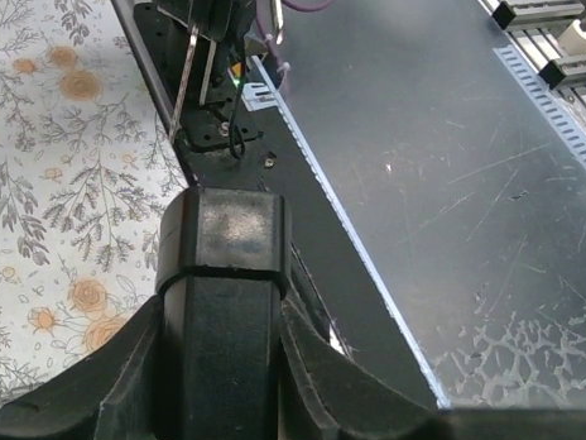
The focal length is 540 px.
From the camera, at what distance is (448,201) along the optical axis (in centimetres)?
58.5

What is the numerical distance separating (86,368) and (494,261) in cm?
52.9

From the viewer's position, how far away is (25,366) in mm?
369

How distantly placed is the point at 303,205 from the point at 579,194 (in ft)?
1.13

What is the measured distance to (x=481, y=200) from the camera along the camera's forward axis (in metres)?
0.60

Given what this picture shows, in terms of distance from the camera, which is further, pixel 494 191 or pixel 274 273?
pixel 494 191

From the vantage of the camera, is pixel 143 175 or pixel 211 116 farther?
pixel 211 116

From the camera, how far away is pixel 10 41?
513mm

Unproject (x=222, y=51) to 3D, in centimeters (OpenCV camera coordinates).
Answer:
(-6.7, -15.8, 50.9)

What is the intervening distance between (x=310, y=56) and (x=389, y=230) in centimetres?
23.3

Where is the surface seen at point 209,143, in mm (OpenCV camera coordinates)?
(-81, -72, 512)

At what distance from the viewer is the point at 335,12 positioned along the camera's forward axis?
2.278 ft

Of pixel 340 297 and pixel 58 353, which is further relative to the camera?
pixel 340 297

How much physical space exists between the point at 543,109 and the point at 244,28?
16.99 inches

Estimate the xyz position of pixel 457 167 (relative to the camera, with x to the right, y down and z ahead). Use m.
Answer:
(0.176, -0.056, 0.617)

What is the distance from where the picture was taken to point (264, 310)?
9.9 centimetres

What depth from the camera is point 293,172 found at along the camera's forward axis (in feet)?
1.76

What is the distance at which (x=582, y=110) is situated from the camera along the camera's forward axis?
749 millimetres

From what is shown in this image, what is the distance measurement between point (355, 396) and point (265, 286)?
27mm

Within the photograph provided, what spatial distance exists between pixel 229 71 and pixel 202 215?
514 millimetres

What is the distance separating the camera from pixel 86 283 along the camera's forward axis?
41.5cm

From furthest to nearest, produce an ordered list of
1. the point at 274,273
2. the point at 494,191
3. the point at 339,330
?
the point at 494,191, the point at 339,330, the point at 274,273

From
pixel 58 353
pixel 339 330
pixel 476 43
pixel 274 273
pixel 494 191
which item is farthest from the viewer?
pixel 476 43
